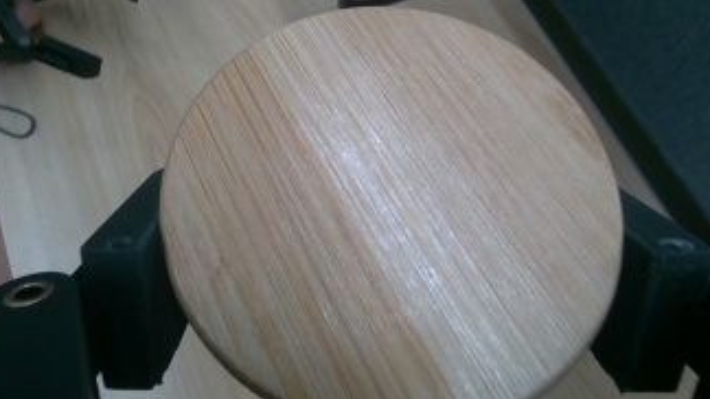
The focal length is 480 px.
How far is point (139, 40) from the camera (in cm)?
49.3
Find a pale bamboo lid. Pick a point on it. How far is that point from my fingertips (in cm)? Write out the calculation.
Where the fingertips would meet: at (368, 186), depth ≈ 11.2 cm
Pale bamboo lid: at (391, 211), depth ≈ 6.7 cm
Ahead = object depth − fingertip depth = 6.7 − 11.2 = -4.5 cm
Right of the fingertips ≈ 0.0 cm
Down from the fingertips ≈ 0.1 cm
Distance = √(ahead² + right² + down²) = √((-4.5)² + 0.0² + 0.1²) = 4.5 cm
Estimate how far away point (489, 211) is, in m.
0.067
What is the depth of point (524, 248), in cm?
6.5
